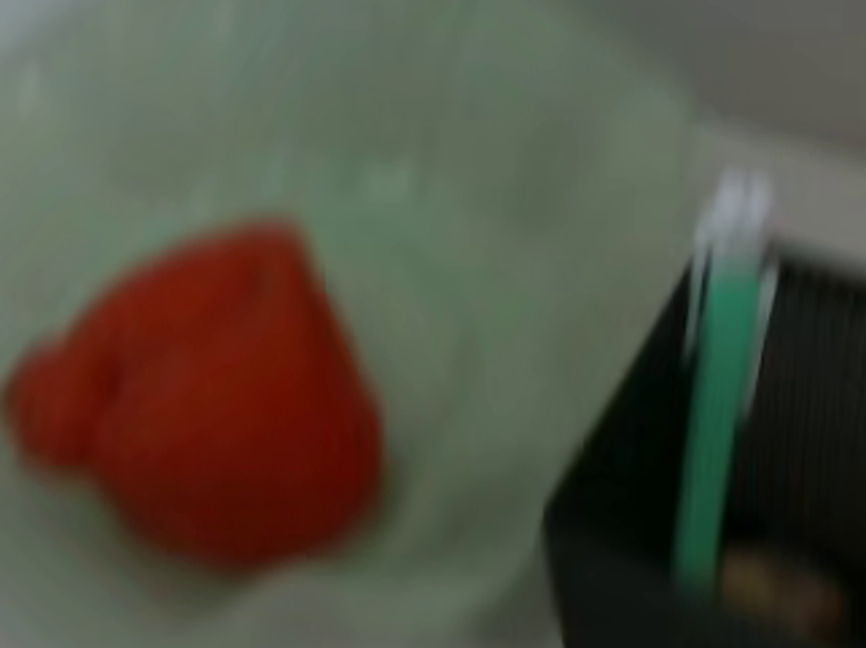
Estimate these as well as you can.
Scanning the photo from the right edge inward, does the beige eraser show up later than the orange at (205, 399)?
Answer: no
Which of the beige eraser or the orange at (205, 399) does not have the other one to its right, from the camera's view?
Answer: the beige eraser
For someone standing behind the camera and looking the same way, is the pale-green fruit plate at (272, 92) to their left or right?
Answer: left
